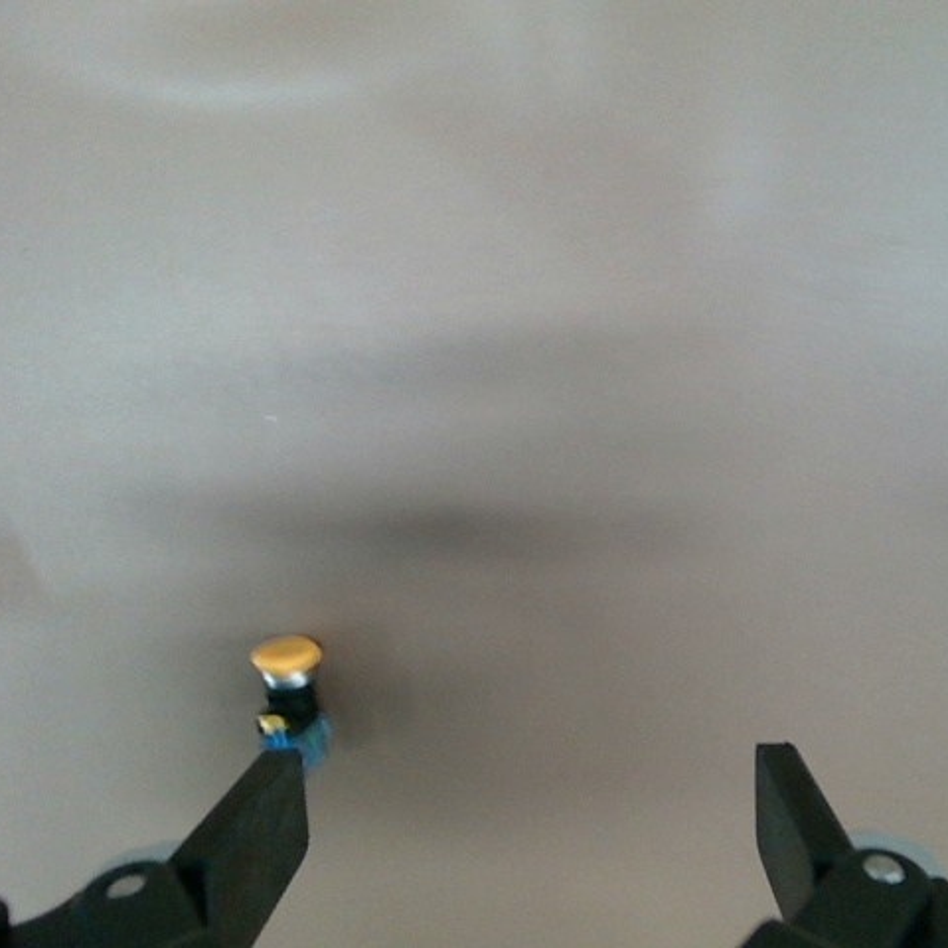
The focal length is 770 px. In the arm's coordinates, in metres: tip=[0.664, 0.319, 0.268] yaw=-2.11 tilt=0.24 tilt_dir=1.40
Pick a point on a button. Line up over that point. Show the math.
Button: pixel (287, 692)
Going straight down, the gripper lands at: (668, 484)
Gap right in the image ~ -0.233 m
Gap up in the image ~ -0.134 m
Image right, in the arm's axes = (cos(yaw), sin(yaw)) = (cos(-2.11), sin(-2.11)) = (-0.513, -0.858)
Image up, in the arm's axes = (-sin(yaw), cos(yaw)) = (0.858, -0.513)
Move = gap right * image right + gap up * image up = -0.233 * (-0.513, -0.858) + (-0.134) * (0.858, -0.513) = (0.005, 0.269) m
New position = tip + move = (0.664, 0.319) + (0.005, 0.269) = (0.669, 0.588) m
Length of the move = sqrt(0.005**2 + 0.269**2) = 0.269 m
Lined up already (within 0.02 m)? 0.269 >= 0.02, so no
